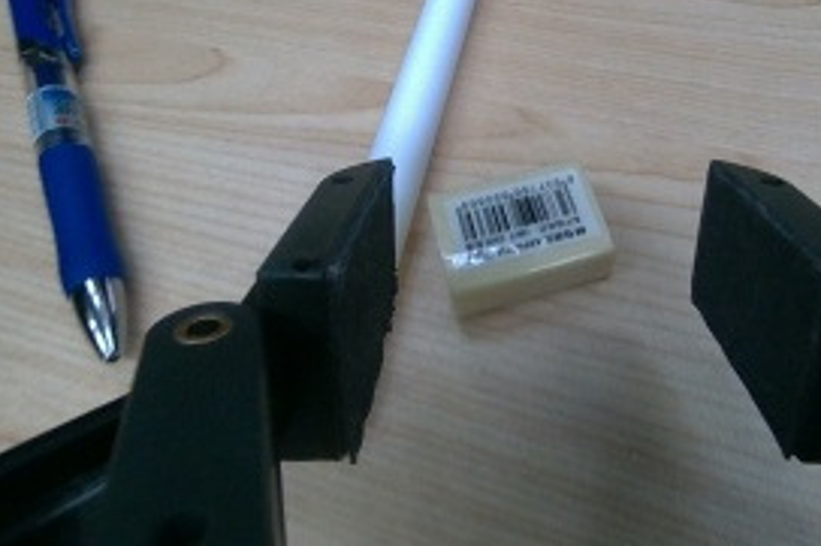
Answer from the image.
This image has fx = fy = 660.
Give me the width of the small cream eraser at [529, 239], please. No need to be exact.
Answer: 31 mm.
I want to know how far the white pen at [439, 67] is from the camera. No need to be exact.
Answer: 154 mm.
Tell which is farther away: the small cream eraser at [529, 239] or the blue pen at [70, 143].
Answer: The blue pen.
